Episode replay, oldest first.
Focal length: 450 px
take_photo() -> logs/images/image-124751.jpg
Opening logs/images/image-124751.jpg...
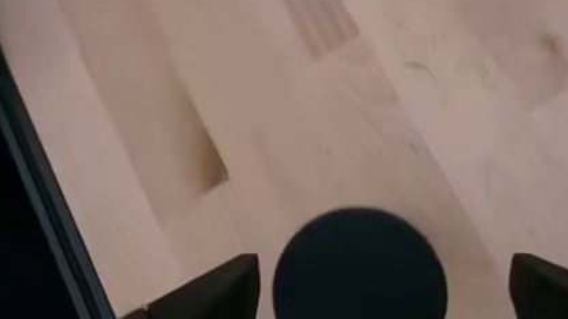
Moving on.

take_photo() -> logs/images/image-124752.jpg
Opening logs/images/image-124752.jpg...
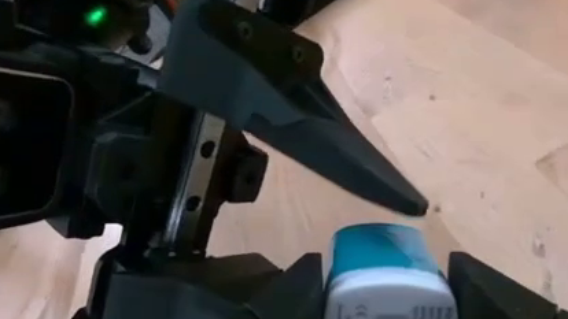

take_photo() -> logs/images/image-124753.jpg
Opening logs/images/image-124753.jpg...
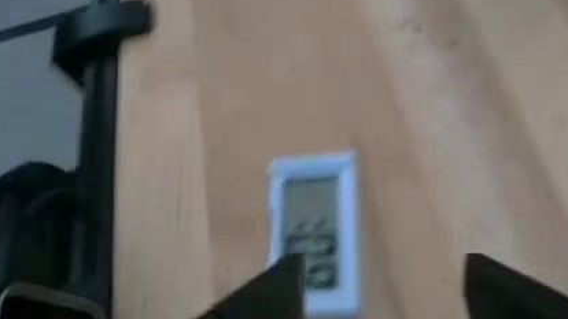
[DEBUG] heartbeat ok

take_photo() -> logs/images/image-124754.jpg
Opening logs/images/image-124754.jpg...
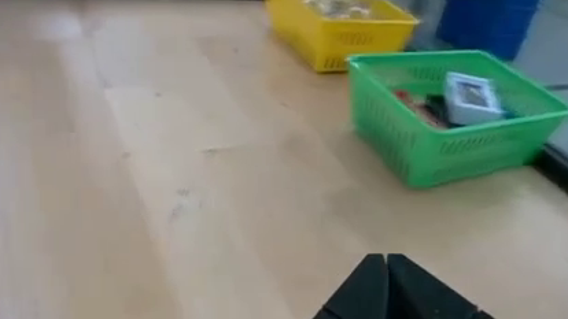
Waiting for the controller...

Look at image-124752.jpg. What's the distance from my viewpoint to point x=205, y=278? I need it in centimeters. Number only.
13.4

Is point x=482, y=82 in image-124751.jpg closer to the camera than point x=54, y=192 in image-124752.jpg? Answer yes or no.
no

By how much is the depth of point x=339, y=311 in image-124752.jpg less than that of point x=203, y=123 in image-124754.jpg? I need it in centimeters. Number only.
25.9

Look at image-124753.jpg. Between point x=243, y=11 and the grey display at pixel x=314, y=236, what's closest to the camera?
grey display at pixel x=314, y=236

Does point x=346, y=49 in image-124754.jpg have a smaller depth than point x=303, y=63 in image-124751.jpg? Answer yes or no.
no

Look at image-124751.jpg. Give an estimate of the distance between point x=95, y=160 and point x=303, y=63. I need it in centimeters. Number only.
12.7

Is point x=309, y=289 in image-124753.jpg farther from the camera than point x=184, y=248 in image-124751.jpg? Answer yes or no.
no

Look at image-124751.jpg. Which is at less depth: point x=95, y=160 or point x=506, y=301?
point x=506, y=301

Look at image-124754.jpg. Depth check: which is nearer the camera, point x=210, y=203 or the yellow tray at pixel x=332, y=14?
point x=210, y=203

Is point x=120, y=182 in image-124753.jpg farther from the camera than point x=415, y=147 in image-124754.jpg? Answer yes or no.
no

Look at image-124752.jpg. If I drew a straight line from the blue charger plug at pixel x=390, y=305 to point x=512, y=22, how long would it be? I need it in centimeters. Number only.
23.9

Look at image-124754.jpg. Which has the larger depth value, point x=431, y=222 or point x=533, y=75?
point x=533, y=75

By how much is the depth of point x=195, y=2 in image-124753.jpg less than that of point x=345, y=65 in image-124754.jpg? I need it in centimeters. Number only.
17.8

